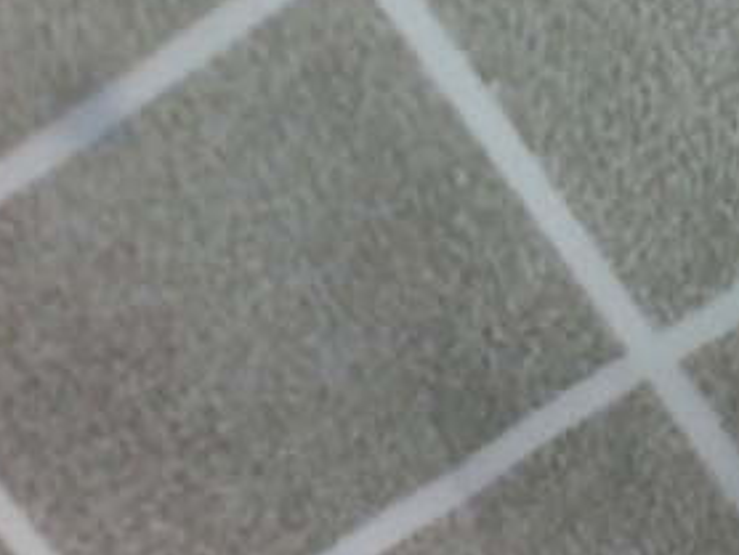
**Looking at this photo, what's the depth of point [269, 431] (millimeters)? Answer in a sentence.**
Point [269, 431] sits about 129 millimeters away.

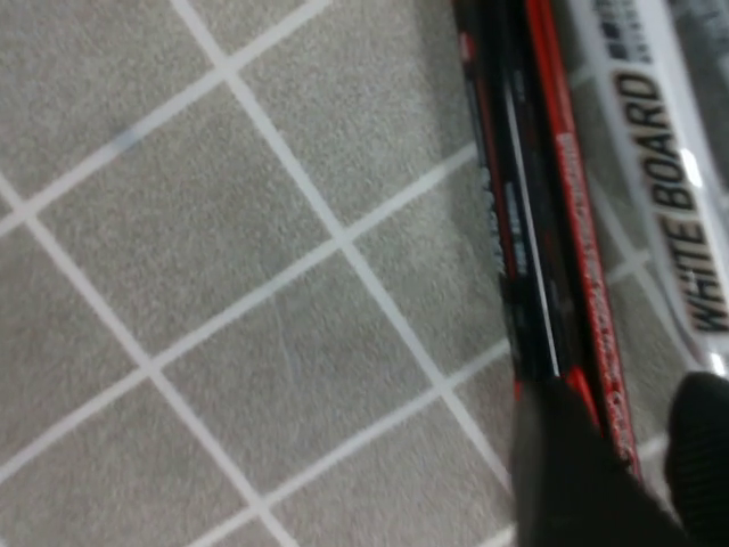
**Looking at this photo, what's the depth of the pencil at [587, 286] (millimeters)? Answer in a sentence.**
The pencil at [587, 286] sits about 138 millimeters away.

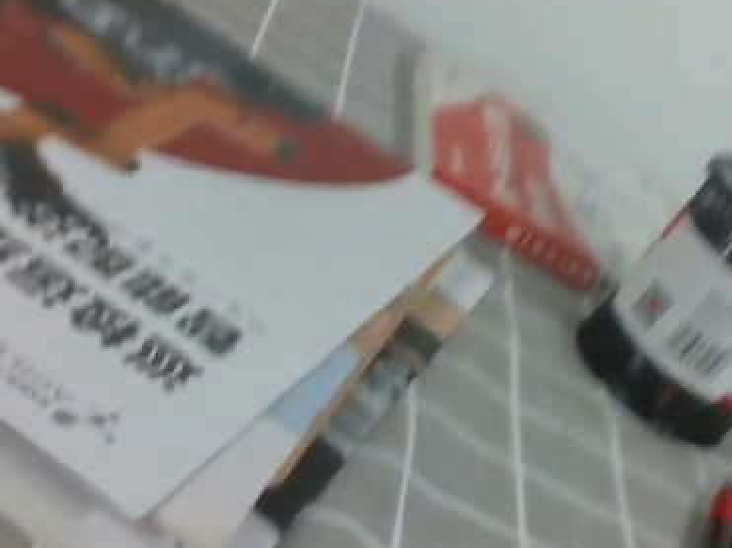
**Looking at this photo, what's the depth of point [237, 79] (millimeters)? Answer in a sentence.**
Point [237, 79] sits about 533 millimeters away.

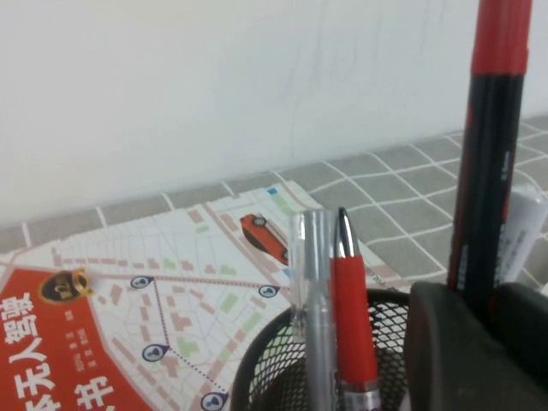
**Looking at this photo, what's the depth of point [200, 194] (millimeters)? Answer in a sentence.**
Point [200, 194] sits about 421 millimeters away.

